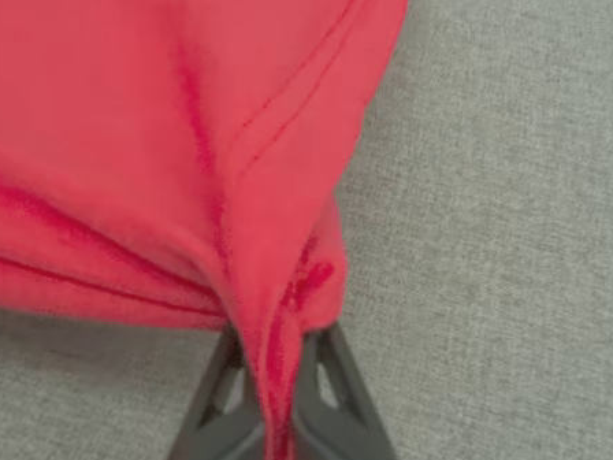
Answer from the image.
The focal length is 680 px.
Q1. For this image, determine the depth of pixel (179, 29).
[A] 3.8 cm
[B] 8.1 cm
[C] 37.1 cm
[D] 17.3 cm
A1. D

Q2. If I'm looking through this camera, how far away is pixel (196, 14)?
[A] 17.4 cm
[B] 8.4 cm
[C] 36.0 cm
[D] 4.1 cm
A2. A

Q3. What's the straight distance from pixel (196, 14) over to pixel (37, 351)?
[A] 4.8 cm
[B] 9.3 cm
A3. B

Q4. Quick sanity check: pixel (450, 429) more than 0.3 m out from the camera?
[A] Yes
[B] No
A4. B

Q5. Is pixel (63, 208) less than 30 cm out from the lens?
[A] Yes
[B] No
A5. A

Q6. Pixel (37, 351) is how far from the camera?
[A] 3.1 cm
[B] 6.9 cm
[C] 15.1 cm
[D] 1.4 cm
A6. C

